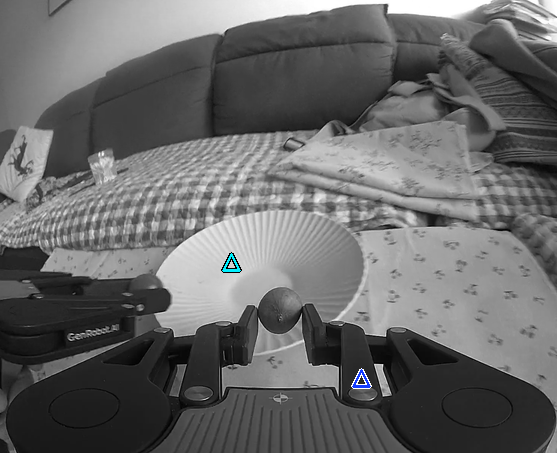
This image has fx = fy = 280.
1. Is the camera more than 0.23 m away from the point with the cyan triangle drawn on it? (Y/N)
Y.
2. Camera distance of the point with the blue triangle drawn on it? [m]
0.060
